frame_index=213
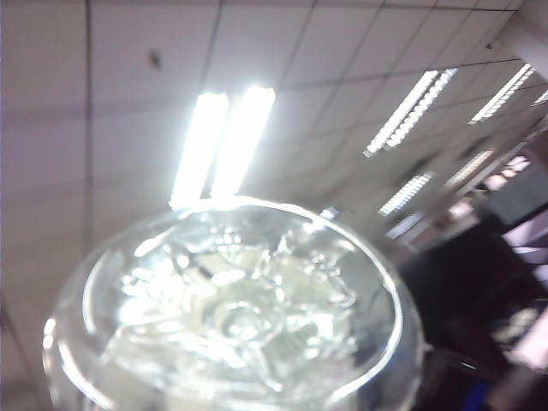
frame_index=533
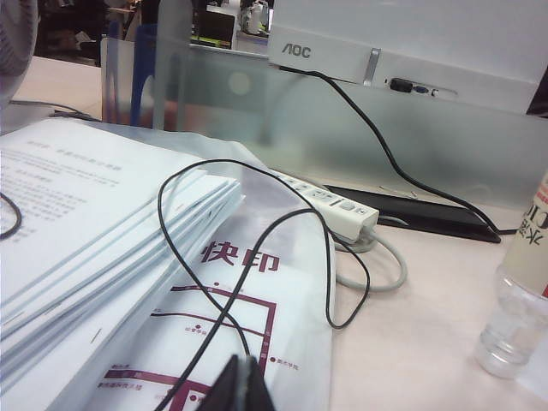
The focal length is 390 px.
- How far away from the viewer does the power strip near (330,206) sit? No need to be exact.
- 0.5 m
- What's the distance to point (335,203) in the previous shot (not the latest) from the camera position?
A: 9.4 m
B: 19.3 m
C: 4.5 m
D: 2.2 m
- C
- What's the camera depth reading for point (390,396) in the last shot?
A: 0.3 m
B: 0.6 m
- A
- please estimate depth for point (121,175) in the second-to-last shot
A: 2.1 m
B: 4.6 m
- A
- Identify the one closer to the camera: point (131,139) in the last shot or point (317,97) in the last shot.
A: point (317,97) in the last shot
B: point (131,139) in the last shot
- B
